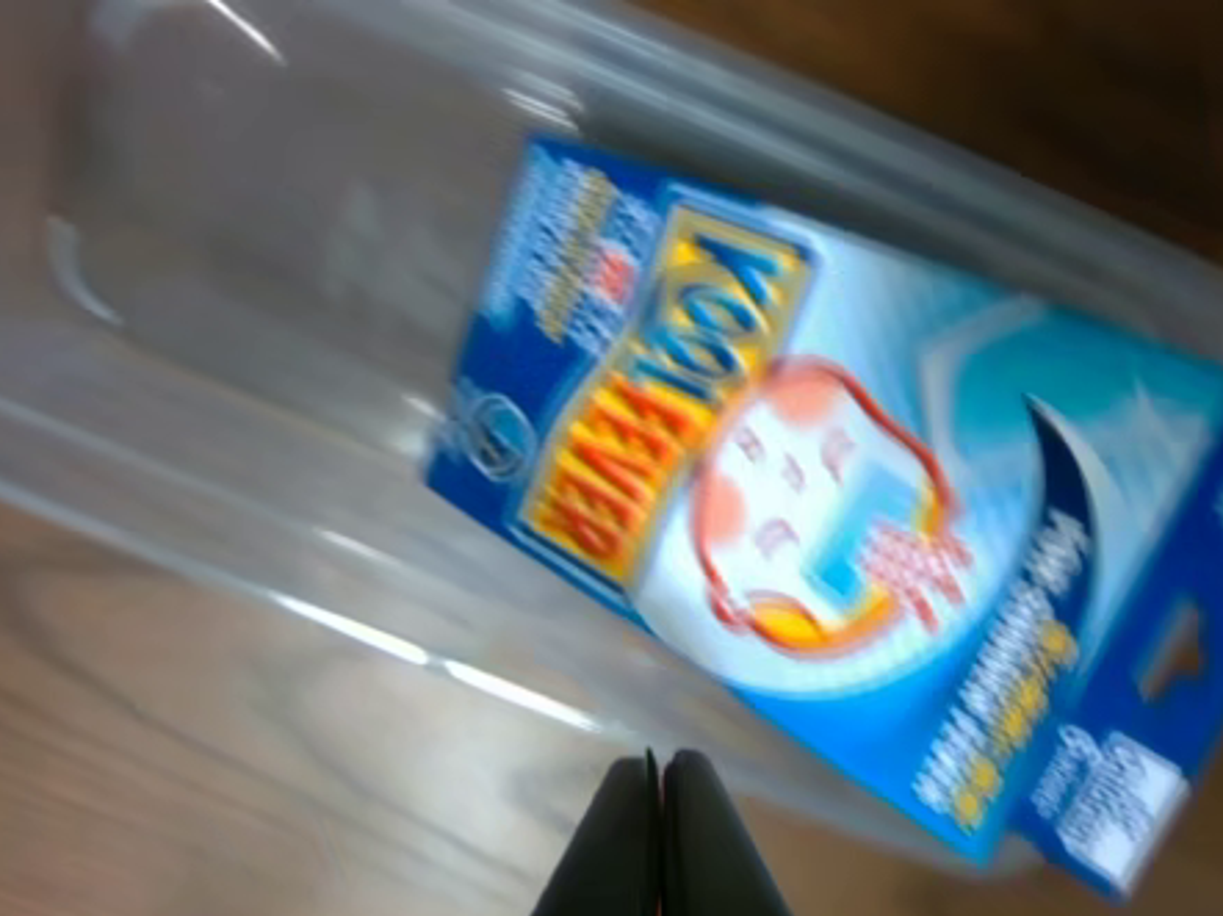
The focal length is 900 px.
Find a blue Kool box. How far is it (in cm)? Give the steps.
Pixel: (897, 485)
Edge pixels: (785, 730), (963, 274)
Apparent span = sqrt((963 - 785)**2 + (730 - 274)**2) = 490 px
True span ~ 10.0 cm
Distance = focal length * true span / apparent span = 900 * 10.0 / 490 = 18.4 cm
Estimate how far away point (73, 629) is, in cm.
29.9
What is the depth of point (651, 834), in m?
0.074
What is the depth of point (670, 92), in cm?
25.2
